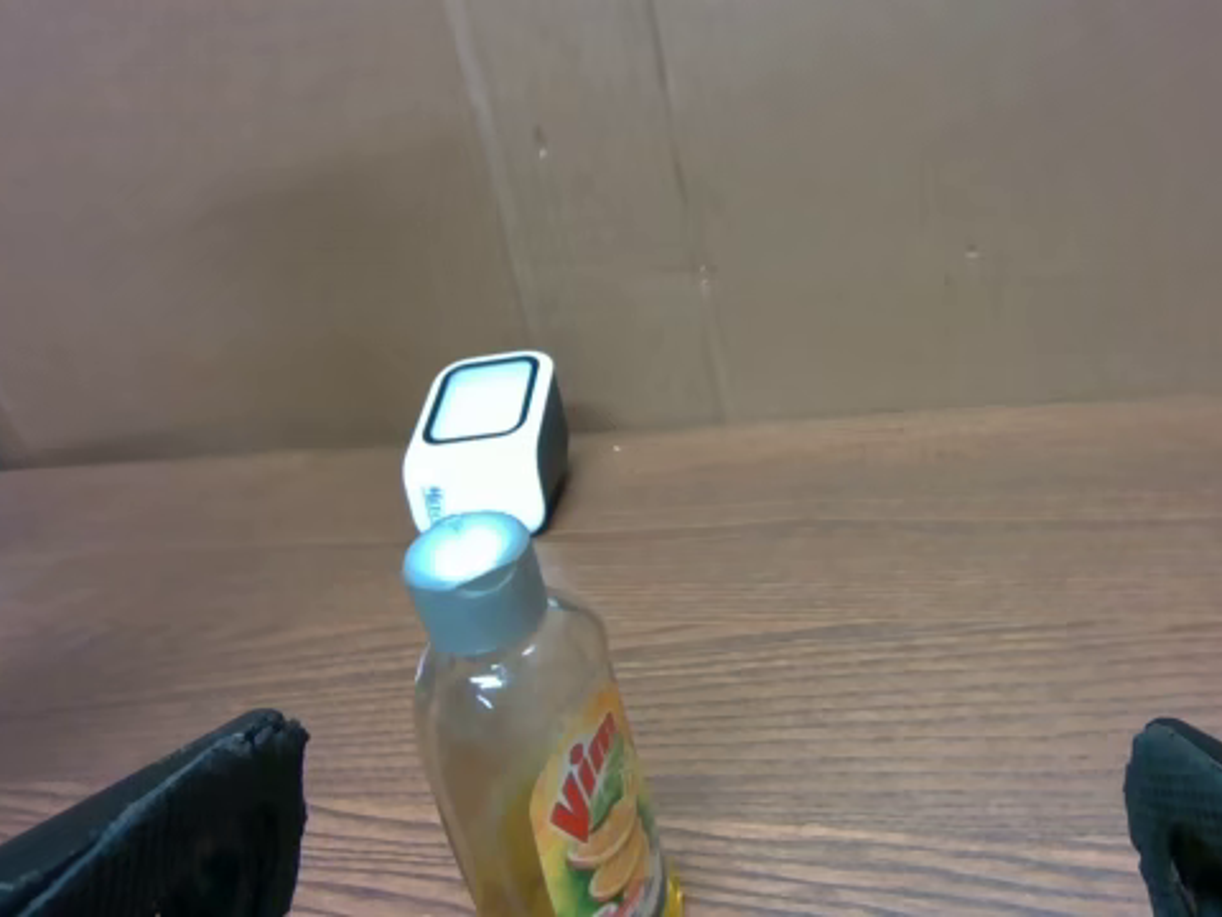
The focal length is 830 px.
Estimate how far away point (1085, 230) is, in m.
0.546
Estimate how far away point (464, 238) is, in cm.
64.0
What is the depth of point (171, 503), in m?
0.687
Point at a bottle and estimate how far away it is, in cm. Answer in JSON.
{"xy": [518, 701], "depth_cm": 20.4}
